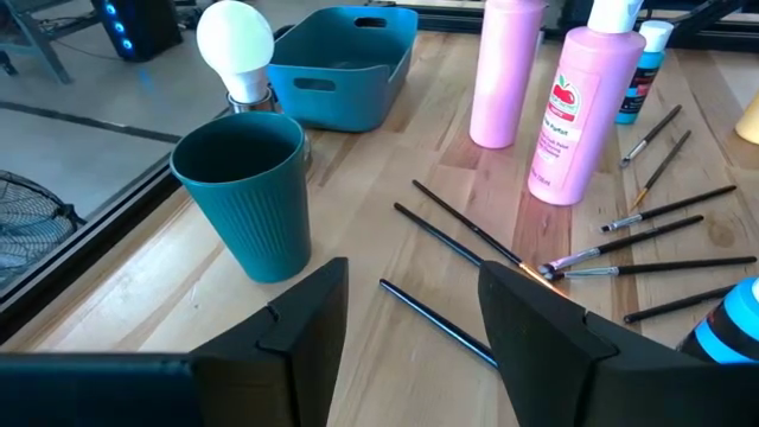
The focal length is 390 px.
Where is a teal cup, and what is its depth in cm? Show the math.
Pixel: (238, 161)
Edges: (215, 120), (310, 250)
Size in pixels = √((310 - 215)² + (250 - 120)²) = 161 px
True size ≈ 11.4 cm
Distance = focal length × true size / size in pixels = 390 × 11.4 / 161 = 27.6 cm
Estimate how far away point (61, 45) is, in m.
3.386
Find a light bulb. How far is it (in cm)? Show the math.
Pixel: (235, 37)
Edges: (213, 68), (269, 28)
Size in pixels = √((269 - 213)² + (68 - 28)²) = 69 px
True size ≈ 5.6 cm
Distance = focal length × true size / size in pixels = 390 × 5.6 / 69 = 31.7 cm
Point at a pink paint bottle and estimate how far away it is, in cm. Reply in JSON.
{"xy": [601, 51], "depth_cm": 24.3}
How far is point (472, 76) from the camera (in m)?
0.527
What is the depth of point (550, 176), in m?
0.317
